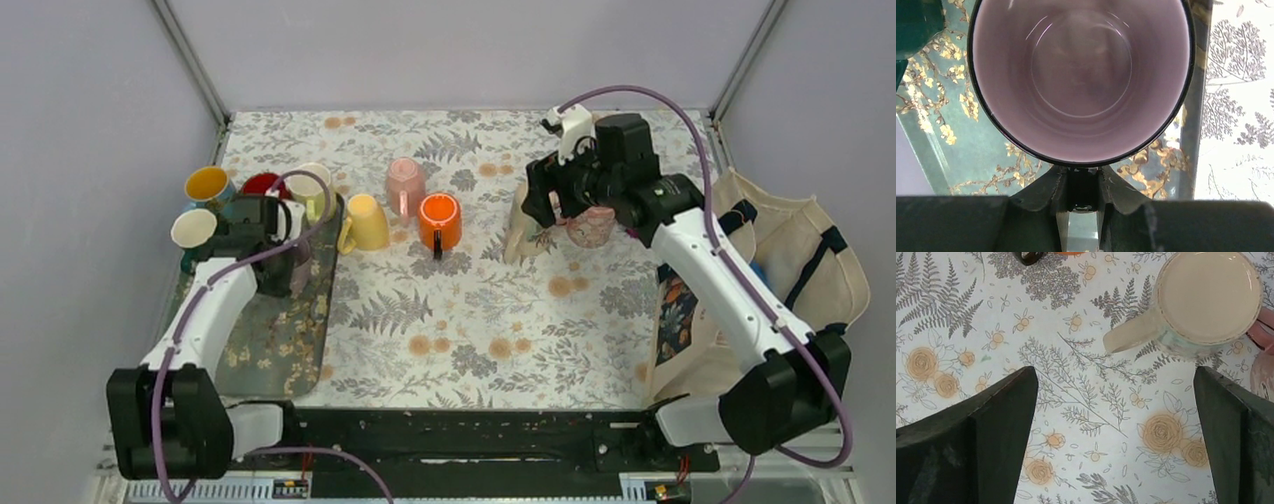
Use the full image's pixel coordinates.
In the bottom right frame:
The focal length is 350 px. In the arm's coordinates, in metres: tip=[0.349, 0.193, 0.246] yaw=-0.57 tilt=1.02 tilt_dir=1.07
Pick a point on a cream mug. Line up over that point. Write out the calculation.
Cream mug: pixel (1204, 297)
Spot straight below the gripper: (1139, 381)
Error right in the image ≈ 0.053 m
Error up in the image ≈ 0.056 m
Image right, in the arm's axes = (cos(yaw), sin(yaw)) = (cos(-0.57), sin(-0.57)) = (0.842, -0.540)
Image up, in the arm's axes = (-sin(yaw), cos(yaw)) = (0.540, 0.842)
Move = error right · image right + error up · image up = 0.053 · (0.842, -0.540) + 0.056 · (0.540, 0.842) = (0.075, 0.019) m
Goal = tip + move = (0.349, 0.193) + (0.075, 0.019) = (0.424, 0.212) m
Distance to move = √(0.075² + 0.019²) = 0.077 m
Lined up before the move (within 0.02 m)? 0.077 ≥ 0.02, so no
